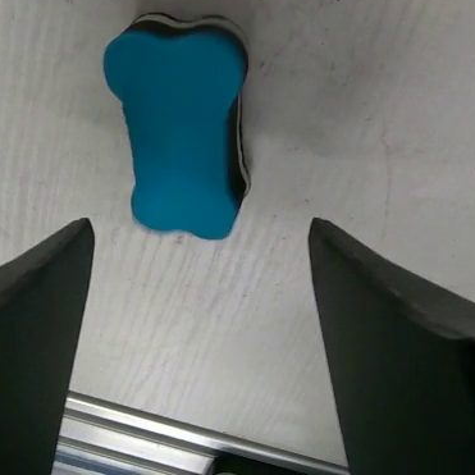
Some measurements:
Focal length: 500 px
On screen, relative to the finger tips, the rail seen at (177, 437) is lower.
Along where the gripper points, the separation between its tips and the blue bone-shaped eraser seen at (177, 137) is 28 mm.
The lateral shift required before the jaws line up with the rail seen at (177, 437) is 13 mm to the left.
